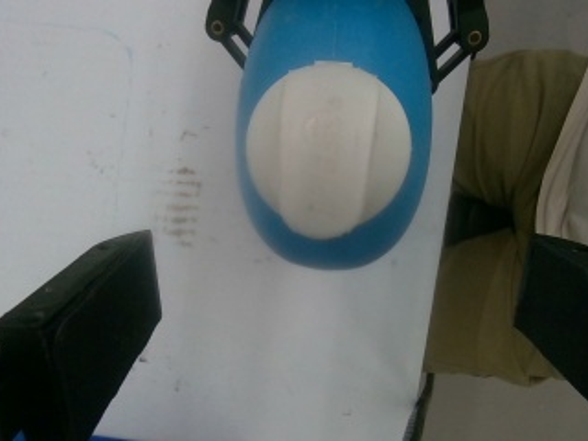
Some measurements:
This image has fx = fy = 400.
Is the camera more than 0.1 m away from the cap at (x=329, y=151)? no
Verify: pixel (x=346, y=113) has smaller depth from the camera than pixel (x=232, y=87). yes
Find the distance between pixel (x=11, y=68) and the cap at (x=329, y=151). ~0.413 m
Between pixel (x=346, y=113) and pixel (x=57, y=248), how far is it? ~0.383 m
